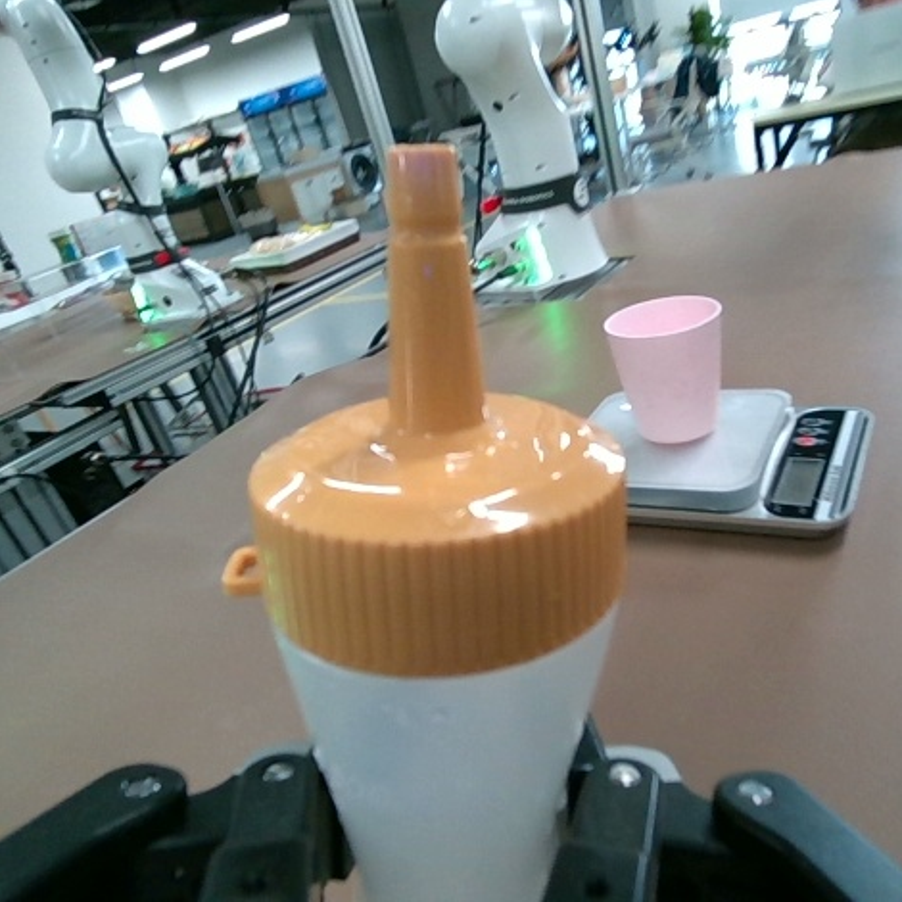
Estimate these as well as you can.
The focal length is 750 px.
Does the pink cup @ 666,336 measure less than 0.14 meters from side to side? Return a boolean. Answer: True
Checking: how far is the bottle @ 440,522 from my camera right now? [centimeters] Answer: 8.1 centimeters
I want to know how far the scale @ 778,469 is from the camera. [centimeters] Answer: 47.7 centimeters
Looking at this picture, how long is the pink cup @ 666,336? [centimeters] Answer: 10.3 centimeters
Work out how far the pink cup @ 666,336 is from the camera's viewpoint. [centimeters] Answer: 45.7 centimeters
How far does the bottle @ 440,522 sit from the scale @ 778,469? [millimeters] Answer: 432 millimeters
